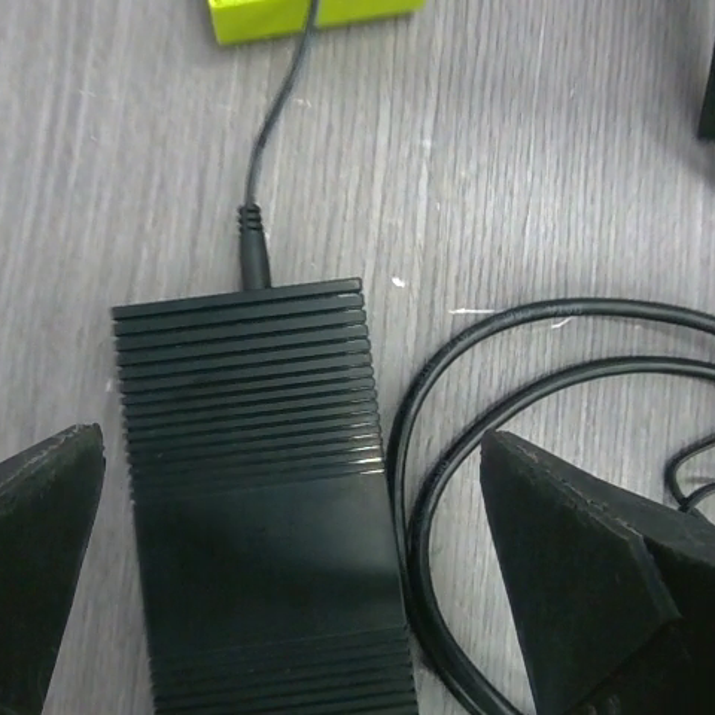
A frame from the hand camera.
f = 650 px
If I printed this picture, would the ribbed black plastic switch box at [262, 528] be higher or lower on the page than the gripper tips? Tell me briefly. In the picture, the ribbed black plastic switch box at [262, 528] appears lower than the gripper tips.
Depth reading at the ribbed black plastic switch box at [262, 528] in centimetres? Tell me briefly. Depth: 15.9 centimetres.
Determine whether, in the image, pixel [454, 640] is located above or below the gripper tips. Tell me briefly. Pixel [454, 640] appears below the gripper tips in the image.
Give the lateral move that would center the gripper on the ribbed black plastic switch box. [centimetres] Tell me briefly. Estimate: 0.7 centimetres to the left.
